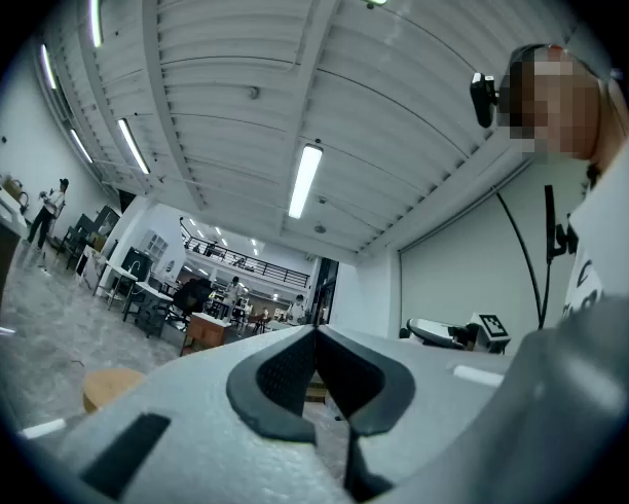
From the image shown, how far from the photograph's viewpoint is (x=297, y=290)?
5982 millimetres

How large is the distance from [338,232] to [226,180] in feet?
7.418

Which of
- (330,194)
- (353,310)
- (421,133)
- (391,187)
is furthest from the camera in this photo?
(353,310)

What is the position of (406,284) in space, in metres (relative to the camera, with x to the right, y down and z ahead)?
(1.452, 0.517, 2.228)

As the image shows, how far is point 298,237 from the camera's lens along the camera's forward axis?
11.023 ft

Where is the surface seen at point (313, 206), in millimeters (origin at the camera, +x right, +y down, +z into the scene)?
(-9, -753, 2486)

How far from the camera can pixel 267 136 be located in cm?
152.7

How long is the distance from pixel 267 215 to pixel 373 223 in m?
2.009

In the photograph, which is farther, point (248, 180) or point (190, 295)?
point (190, 295)

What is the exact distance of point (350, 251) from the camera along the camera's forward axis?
11.768 ft

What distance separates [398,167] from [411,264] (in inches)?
59.12

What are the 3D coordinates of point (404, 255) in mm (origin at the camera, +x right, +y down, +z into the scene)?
(1544, 66, 2455)

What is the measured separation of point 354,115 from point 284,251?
540.9 cm

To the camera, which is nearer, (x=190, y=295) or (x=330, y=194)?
(x=330, y=194)

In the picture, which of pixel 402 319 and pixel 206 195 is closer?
pixel 402 319

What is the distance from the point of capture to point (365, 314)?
2.673 m

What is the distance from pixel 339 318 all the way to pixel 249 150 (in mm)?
3819

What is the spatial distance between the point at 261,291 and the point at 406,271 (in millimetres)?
5373

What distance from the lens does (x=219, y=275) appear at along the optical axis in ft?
20.164

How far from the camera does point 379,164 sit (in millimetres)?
1591

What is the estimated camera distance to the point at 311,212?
262.4 cm

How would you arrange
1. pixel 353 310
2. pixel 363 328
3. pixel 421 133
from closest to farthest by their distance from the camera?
1. pixel 421 133
2. pixel 363 328
3. pixel 353 310

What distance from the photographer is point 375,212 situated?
2304 millimetres
